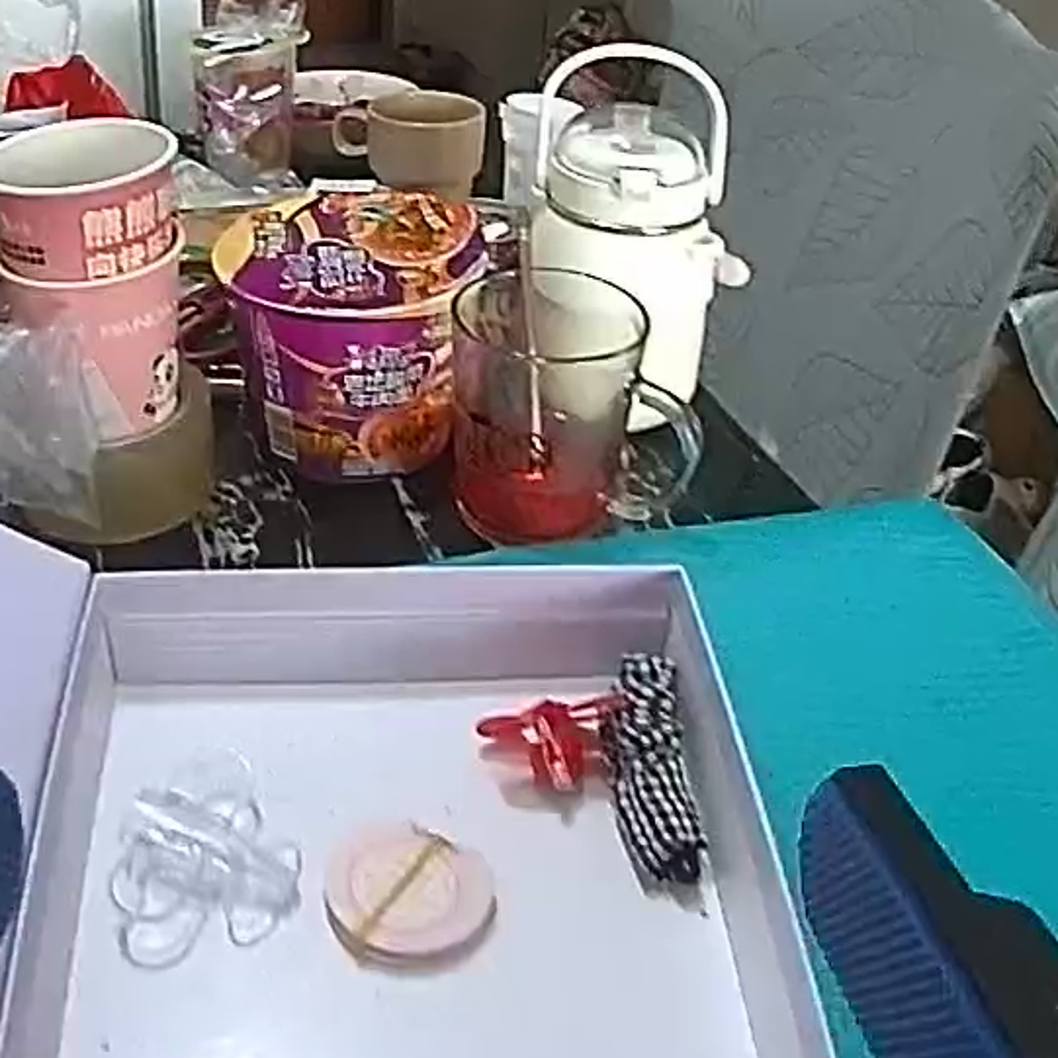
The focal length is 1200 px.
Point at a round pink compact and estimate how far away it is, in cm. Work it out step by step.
Pixel: (411, 890)
Edge pixels: (325, 901), (493, 888)
Size in the image = √((493 - 325)² + (901 - 888)²) = 169 px
Real size ≈ 5.5 cm
Distance = focal length × real size / size in the image = 1200 × 5.5 / 169 = 39.1 cm
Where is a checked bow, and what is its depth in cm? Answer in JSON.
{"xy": [656, 759], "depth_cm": 40.0}
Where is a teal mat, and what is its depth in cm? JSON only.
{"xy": [896, 671], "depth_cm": 46.5}
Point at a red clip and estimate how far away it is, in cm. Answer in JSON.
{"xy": [544, 740], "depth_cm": 40.9}
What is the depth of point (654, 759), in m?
0.400
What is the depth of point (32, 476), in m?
0.462
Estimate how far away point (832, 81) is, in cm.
85.4
